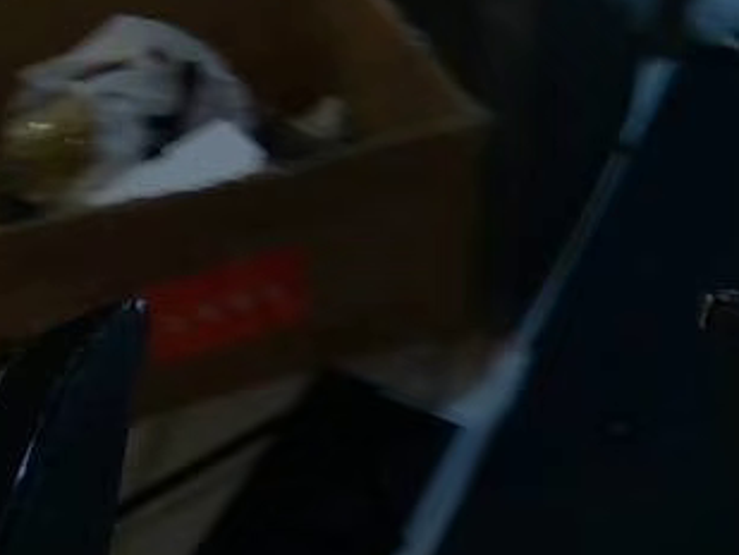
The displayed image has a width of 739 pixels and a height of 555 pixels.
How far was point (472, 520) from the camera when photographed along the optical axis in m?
0.939

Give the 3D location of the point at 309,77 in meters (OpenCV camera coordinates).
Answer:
(-0.051, -0.169, 0.805)

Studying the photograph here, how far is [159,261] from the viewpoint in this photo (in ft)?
1.673

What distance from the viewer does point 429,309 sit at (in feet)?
2.071

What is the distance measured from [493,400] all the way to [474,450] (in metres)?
0.067

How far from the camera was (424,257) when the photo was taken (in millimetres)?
594

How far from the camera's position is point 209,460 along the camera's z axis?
1.006 metres

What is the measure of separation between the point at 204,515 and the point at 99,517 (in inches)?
35.62

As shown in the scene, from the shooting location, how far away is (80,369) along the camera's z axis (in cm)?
8.9

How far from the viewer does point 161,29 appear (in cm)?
61.6

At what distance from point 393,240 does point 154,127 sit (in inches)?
6.51

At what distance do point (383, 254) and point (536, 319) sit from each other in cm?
57.7

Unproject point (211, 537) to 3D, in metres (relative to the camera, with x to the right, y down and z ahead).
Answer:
(-0.151, 0.245, 0.949)

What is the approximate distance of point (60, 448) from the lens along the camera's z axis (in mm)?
84

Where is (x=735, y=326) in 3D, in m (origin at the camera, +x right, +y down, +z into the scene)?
(0.039, 0.005, 0.106)

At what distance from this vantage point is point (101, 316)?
99 millimetres
